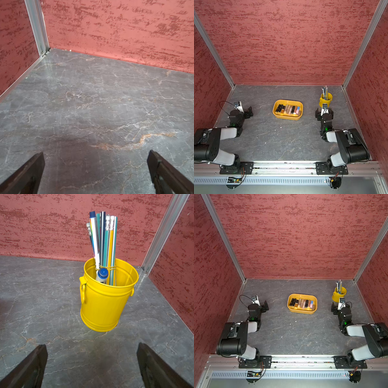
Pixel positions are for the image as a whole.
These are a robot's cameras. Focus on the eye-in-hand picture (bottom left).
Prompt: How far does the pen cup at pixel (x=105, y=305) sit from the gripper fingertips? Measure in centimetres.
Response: around 9.0 centimeters

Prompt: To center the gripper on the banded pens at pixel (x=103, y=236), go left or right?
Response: right

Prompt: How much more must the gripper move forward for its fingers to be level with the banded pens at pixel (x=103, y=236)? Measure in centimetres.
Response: around 13.1 centimeters

